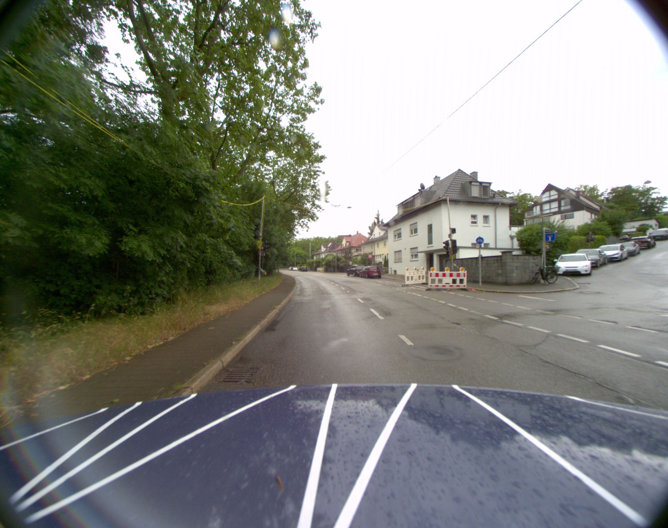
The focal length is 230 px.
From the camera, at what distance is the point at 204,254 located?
1026 centimetres

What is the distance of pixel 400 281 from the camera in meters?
22.2

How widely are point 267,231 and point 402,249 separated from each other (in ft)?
65.9

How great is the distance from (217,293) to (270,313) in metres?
2.18

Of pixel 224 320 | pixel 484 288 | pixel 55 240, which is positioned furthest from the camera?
pixel 484 288

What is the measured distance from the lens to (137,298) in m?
6.21

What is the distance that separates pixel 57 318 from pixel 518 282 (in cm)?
1801

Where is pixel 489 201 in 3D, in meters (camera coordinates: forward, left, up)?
(23.28, -15.27, 6.42)

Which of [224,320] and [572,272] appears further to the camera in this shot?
[572,272]

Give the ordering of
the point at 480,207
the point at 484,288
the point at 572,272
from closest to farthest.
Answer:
the point at 484,288 < the point at 572,272 < the point at 480,207

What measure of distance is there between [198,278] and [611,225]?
171ft

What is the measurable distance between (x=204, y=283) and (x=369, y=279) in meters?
20.0

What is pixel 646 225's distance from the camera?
166 feet

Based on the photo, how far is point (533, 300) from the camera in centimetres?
1010

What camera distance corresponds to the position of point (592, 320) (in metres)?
6.55

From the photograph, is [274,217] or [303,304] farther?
[274,217]

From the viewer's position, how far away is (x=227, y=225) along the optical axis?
6531 mm

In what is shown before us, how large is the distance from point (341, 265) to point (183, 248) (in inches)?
1818

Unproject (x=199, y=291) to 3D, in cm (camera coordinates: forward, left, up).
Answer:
(864, 501, -90)

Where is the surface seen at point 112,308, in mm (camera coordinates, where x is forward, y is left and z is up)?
(5213, 4945, -942)

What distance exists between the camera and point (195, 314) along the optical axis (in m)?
6.05

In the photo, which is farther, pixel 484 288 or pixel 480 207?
pixel 480 207

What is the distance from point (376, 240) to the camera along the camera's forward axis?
53.9 m
